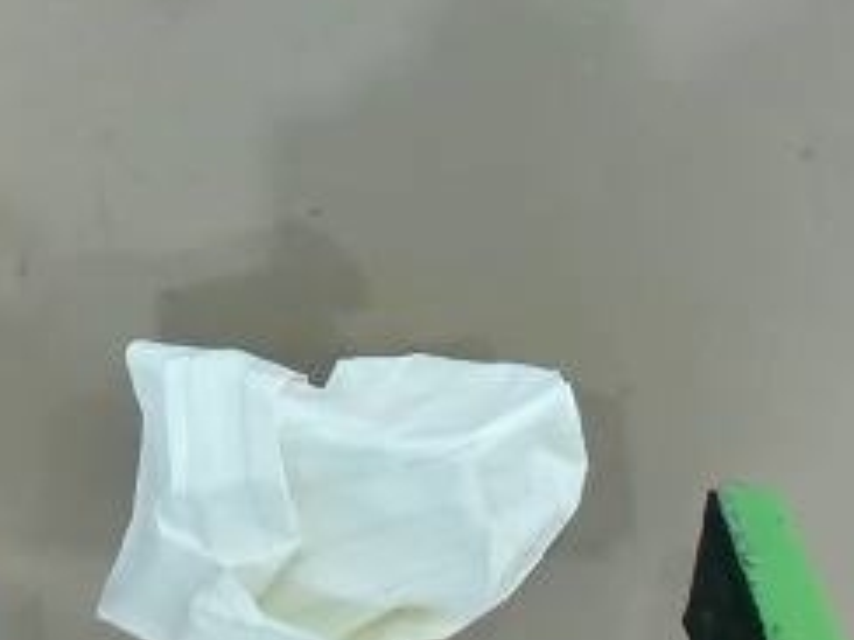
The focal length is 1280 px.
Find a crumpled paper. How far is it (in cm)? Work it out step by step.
Position in the image: (348, 515)
Opposite edges: (133, 499), (555, 540)
Span in the image = sqrt((555 - 133)^2 + (540 - 499)^2) = 424 px
Physical span ≈ 4.8 cm
Depth = focal length * physical span / span in the image = 1280 * 4.8 / 424 = 14.5 cm
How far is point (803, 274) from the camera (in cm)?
15.2
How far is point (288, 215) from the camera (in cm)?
15.4
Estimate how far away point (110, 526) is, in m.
0.166
